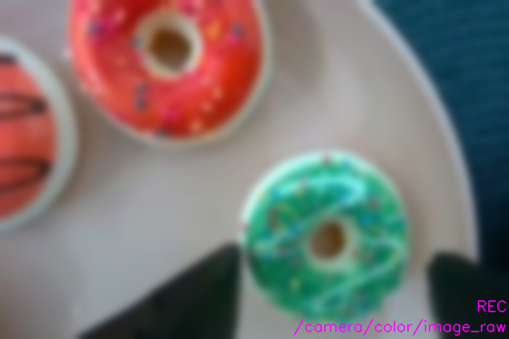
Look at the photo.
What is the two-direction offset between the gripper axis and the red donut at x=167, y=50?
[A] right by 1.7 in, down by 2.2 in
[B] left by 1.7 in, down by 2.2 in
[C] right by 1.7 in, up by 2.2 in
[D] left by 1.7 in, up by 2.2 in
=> D
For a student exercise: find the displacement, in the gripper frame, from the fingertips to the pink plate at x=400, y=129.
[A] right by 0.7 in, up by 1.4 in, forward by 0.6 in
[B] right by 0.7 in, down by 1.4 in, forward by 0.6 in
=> A
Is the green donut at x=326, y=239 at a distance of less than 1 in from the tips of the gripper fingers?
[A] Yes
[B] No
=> A
